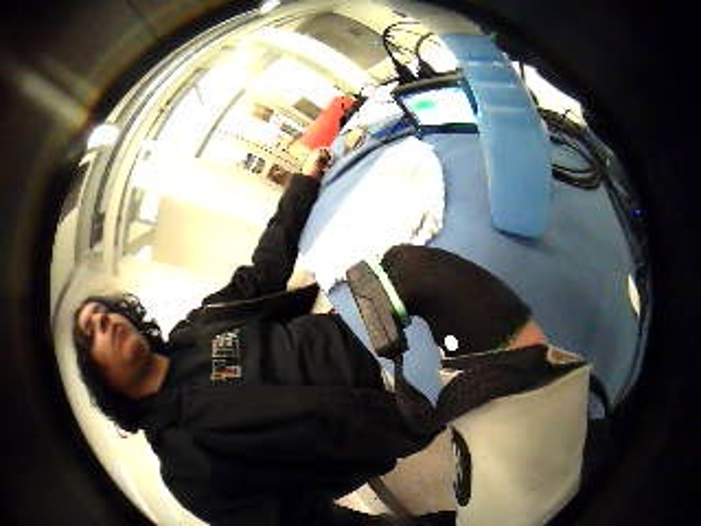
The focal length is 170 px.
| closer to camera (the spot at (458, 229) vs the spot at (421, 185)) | The spot at (458, 229) |
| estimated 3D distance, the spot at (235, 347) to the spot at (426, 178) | 41.4 centimetres |
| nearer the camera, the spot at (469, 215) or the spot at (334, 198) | The spot at (469, 215) |
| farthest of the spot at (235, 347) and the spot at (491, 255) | The spot at (235, 347) |
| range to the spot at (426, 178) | 18.0 centimetres |
